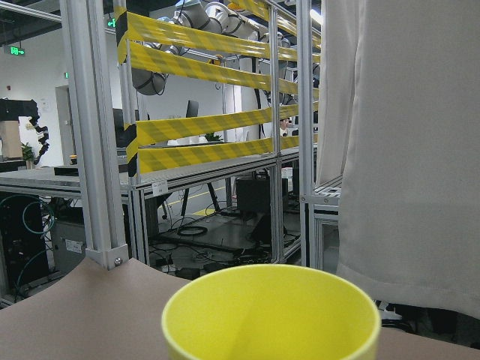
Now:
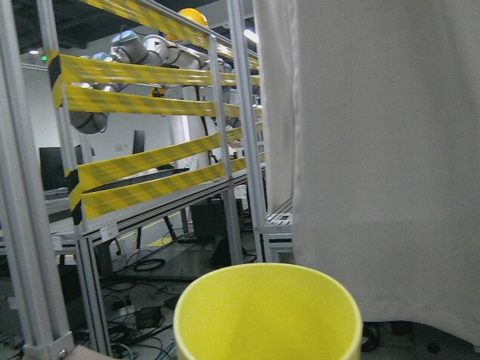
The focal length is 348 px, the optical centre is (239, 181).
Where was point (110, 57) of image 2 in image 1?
[172, 21]
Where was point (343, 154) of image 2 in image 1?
[403, 128]
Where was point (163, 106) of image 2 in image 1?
[220, 73]
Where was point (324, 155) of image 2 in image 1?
[382, 127]
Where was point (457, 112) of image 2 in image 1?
out of view
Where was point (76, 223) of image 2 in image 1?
[130, 175]
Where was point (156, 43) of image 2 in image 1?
[217, 11]
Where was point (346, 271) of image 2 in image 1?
[390, 249]
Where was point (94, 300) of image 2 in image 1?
[140, 250]
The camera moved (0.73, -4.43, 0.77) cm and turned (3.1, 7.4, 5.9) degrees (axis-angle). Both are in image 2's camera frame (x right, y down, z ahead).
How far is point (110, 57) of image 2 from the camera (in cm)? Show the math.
Match in image 1: (172, 21)
Lens distortion: small
Without the rotation = (172, 21) rotated by (-3.1, -7.4, -5.9) degrees = (110, 48)
Shift in y = 48 − 57 = -9 px, too small to triangulate
Depth by eye ≈ 161.2 cm
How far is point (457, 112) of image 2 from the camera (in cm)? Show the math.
Match in image 1: out of view, so can't triangulate
Depth by eye ≈ 67.2 cm
